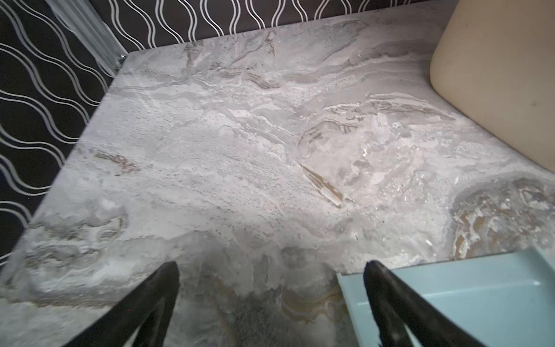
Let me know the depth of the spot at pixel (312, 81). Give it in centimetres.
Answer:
25.2 cm
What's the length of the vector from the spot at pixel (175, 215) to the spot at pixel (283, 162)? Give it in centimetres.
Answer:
11.1 cm
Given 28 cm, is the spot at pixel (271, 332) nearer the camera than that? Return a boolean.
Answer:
true
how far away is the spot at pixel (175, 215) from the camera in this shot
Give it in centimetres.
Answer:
17.7 cm
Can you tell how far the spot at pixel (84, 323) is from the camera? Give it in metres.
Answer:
0.142 m
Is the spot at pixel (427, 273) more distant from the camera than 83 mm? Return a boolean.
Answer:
true
